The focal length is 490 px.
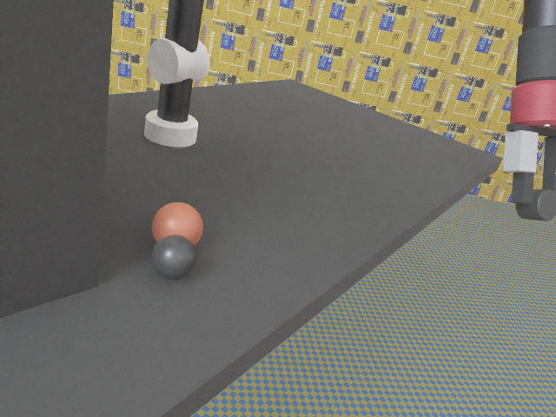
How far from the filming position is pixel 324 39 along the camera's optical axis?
277.5 cm

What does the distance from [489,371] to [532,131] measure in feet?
4.769

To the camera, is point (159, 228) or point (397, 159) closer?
point (159, 228)

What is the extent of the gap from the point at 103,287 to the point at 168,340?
0.080 m

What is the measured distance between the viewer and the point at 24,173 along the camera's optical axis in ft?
1.036

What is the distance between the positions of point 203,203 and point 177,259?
6.63 inches

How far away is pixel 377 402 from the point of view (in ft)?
4.743

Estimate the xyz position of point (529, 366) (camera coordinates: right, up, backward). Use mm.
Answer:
(905, -567, -1748)

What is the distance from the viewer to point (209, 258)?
47.5 centimetres

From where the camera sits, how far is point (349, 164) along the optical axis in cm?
79.8

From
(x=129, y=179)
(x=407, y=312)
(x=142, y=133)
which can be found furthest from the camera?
(x=407, y=312)

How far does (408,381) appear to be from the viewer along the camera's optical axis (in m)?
1.550

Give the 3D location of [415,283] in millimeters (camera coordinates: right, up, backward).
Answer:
(591, -322, -2084)

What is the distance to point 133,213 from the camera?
0.520 metres

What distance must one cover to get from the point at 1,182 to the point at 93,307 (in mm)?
124

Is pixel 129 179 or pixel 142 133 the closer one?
pixel 129 179

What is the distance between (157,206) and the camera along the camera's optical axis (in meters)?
0.544

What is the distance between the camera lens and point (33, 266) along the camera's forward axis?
0.352m

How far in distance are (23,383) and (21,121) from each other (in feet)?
0.542

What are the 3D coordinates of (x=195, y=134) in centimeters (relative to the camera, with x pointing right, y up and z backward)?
(-12.2, 10.9, -71.6)

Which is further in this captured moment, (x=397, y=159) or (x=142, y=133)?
(x=397, y=159)

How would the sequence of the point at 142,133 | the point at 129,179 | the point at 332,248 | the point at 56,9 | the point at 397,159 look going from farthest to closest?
the point at 397,159 → the point at 142,133 → the point at 129,179 → the point at 332,248 → the point at 56,9

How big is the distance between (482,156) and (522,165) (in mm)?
595
